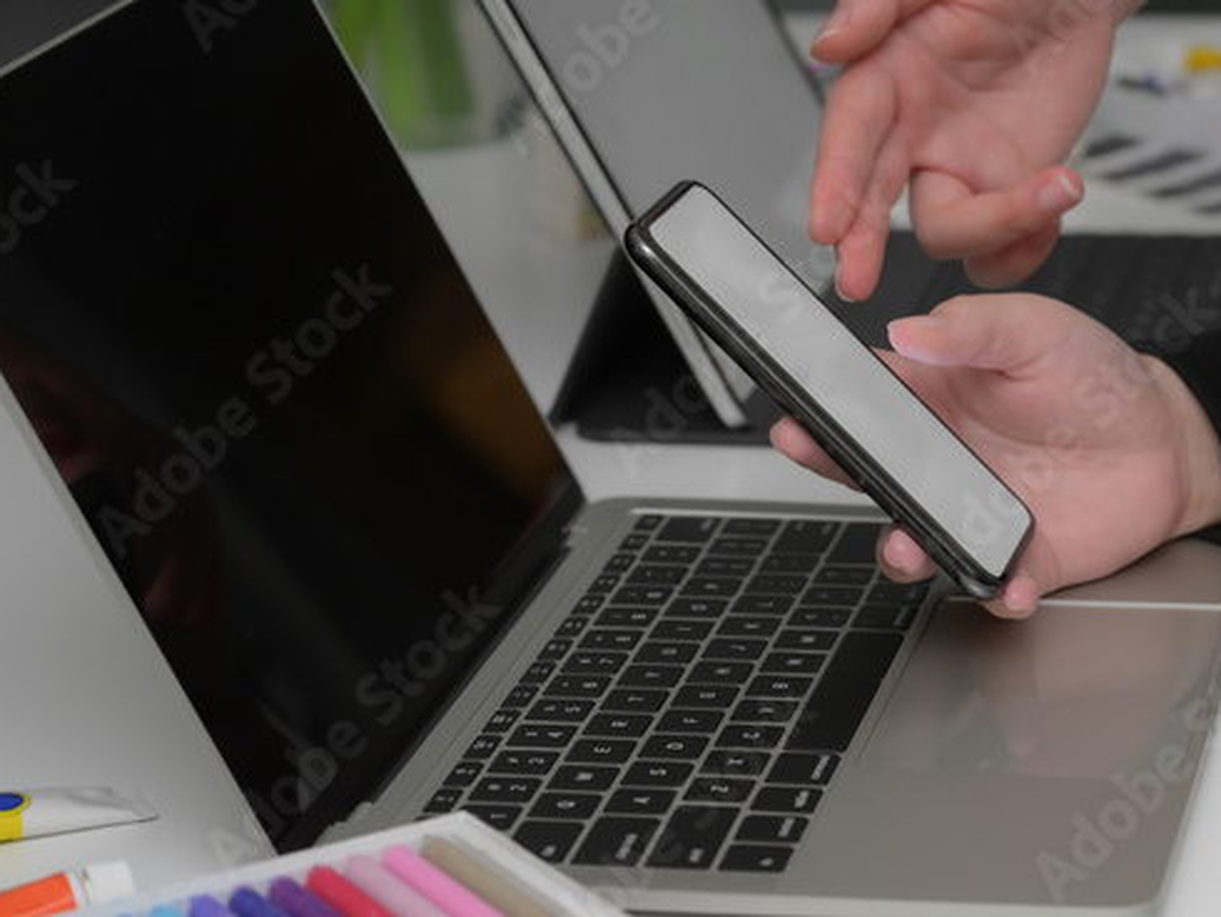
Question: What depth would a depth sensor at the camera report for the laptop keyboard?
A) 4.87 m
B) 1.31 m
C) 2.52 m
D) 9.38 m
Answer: B

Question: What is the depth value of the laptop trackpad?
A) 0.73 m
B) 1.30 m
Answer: B

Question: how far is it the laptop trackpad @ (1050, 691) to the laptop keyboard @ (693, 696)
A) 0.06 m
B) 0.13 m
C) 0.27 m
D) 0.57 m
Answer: B

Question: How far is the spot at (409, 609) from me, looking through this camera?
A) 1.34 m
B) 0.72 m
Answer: A

